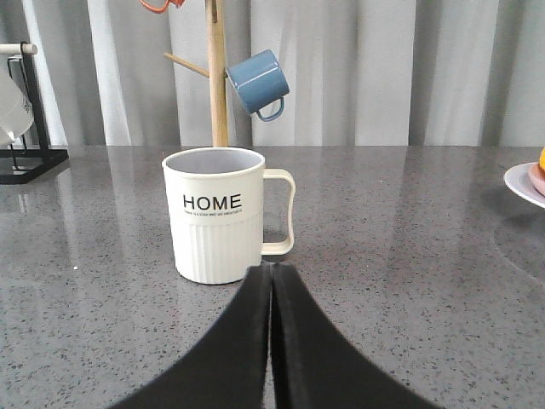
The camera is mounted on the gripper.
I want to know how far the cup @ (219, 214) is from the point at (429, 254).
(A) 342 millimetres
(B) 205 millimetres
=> B
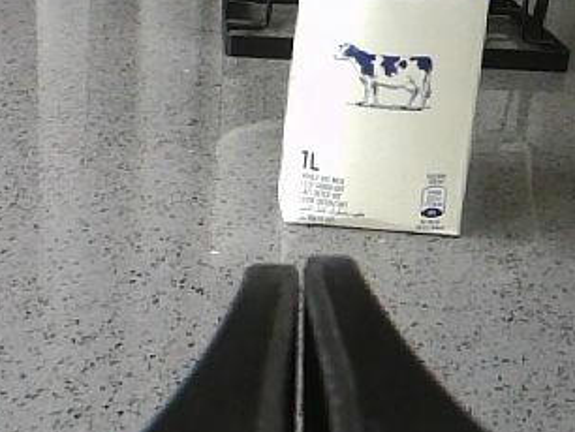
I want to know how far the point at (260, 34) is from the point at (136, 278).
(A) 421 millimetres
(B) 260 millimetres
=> B
